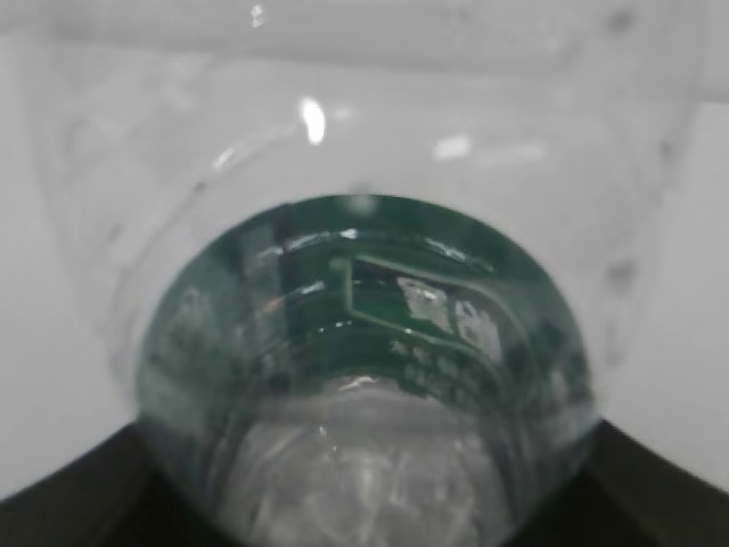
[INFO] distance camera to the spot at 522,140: 28.3 cm.
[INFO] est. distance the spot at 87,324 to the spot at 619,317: 17.3 cm.
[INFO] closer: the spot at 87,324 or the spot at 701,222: The spot at 87,324.
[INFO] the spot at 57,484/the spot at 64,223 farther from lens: The spot at 64,223.
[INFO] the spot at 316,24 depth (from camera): 35.2 cm.
